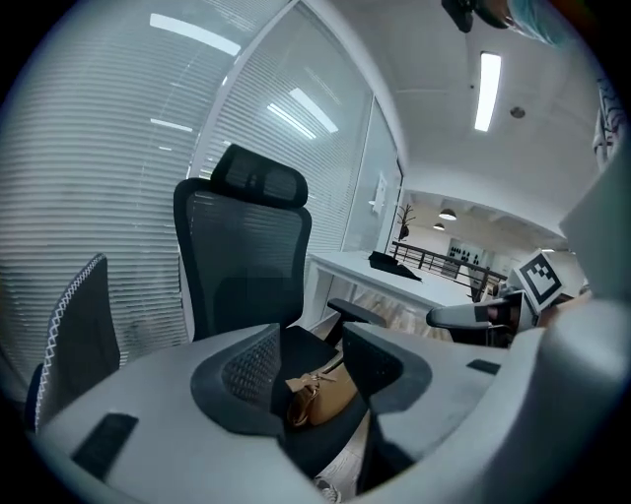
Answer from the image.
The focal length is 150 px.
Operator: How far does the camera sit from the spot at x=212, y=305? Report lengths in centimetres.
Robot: Estimated at 37.9 centimetres.
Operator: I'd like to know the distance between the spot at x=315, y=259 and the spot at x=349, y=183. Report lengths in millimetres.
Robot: About 685 millimetres apart.
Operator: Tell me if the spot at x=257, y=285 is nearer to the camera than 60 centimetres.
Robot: Yes
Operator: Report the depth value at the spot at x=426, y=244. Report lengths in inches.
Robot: Somewhere near 135.5 inches.
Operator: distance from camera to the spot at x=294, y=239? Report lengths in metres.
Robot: Somewhere near 0.629 metres.
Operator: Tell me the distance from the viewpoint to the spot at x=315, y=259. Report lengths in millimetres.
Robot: Around 922 millimetres.
